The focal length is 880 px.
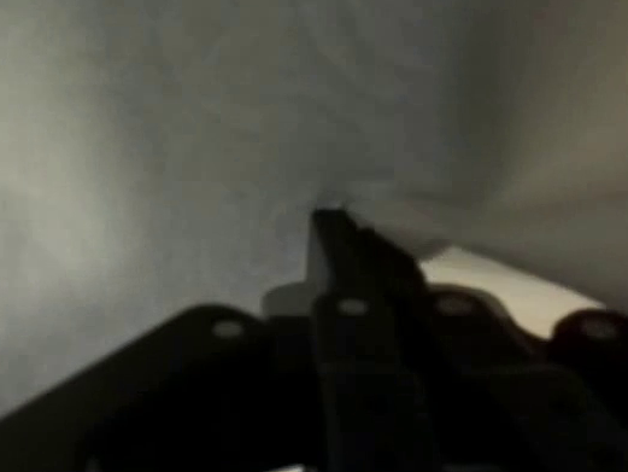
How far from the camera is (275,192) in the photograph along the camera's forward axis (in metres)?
0.172

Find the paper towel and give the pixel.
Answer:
(87, 52)

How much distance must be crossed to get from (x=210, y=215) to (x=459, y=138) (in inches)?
1.94

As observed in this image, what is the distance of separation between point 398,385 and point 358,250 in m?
0.048

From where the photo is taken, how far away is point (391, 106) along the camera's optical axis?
169mm

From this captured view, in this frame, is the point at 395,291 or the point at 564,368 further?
the point at 395,291

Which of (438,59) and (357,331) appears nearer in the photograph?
(357,331)

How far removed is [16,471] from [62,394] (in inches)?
0.55

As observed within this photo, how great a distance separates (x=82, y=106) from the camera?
0.541 feet

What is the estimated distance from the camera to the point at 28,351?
172 mm

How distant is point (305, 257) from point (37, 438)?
0.285 ft

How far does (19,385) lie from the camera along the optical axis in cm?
17.6

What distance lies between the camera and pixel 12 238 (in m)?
0.168

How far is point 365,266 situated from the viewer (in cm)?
14.5

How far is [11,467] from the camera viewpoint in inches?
3.58

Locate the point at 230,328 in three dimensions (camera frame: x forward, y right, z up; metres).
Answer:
(0.119, -0.011, -0.012)

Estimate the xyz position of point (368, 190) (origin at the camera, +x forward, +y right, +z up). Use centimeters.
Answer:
(17.2, 1.0, 0.9)
